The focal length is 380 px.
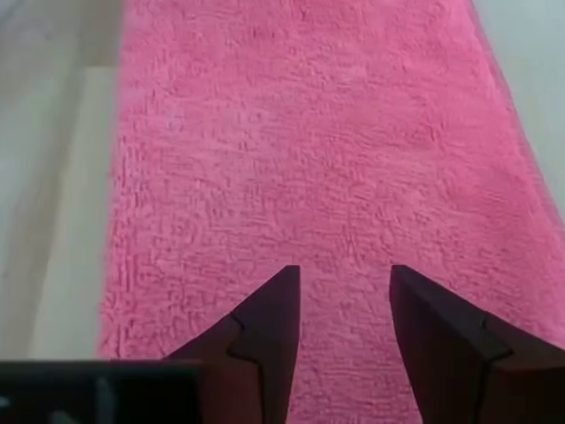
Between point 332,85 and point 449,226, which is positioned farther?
point 332,85

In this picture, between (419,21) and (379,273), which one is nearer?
(379,273)

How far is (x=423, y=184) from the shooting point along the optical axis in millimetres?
145

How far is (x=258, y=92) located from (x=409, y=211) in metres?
0.081

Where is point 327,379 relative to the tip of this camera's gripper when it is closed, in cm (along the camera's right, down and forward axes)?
(-0.5, 3.7, 1.7)

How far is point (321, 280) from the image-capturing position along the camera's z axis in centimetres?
13.6

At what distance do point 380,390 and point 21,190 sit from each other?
0.506 feet

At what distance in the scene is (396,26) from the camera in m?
0.173

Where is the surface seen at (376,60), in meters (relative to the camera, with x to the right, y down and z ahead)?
(0.042, -0.068, 0.167)

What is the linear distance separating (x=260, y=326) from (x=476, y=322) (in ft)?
0.131

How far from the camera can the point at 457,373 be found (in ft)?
0.215

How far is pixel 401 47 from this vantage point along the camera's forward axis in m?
0.169

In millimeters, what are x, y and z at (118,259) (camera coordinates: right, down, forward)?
(-60, 18, 145)

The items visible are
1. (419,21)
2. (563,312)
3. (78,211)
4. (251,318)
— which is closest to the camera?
(251,318)

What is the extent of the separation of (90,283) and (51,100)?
0.278 feet

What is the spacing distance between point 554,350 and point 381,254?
0.080 meters

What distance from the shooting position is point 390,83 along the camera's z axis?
163 millimetres

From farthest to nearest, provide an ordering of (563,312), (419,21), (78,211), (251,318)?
(419,21), (78,211), (563,312), (251,318)

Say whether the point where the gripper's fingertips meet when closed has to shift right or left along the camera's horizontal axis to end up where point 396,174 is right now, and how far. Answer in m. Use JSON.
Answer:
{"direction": "right", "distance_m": 0.025}

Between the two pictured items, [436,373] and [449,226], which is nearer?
[436,373]

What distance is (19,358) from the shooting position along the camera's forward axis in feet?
0.456

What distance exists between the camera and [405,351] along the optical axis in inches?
3.57

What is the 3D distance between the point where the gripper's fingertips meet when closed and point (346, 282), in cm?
2.8

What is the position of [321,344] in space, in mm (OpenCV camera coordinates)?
(14, 45, 129)

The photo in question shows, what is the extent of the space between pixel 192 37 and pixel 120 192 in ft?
0.262

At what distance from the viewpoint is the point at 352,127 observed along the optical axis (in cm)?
15.7

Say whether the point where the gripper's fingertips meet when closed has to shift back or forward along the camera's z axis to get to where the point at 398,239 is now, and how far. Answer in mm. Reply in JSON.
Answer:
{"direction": "forward", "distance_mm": 31}
